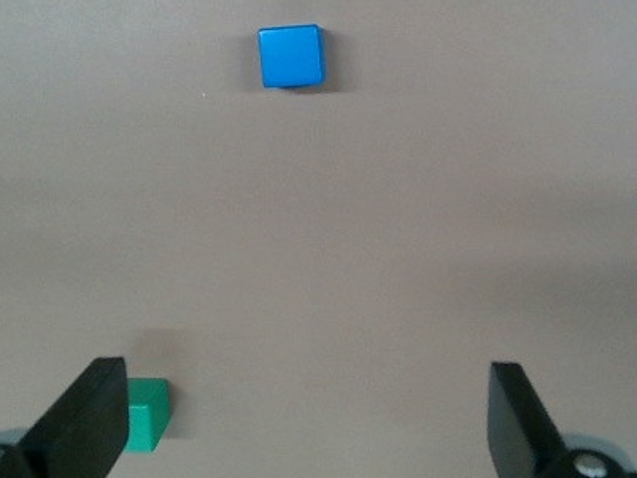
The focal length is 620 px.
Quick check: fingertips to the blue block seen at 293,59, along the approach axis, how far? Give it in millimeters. I'd say 362mm.
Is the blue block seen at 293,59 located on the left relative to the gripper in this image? yes
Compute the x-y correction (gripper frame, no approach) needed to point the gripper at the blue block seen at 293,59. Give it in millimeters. You'd move 37mm left and 97mm up.
